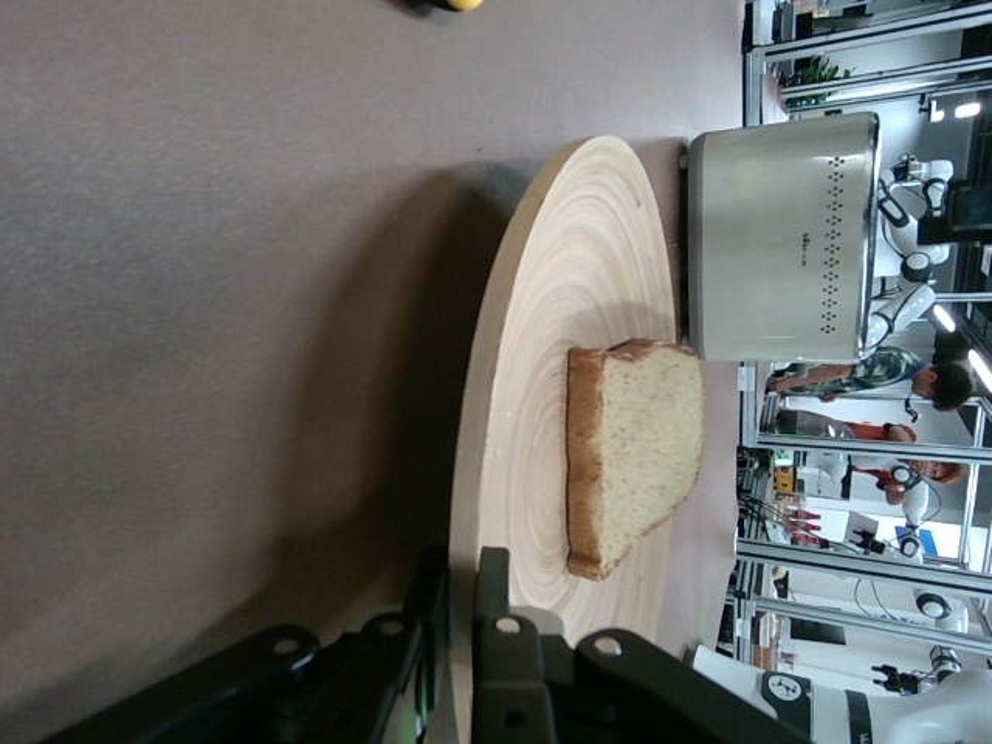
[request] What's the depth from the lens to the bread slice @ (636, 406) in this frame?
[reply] 11 inches
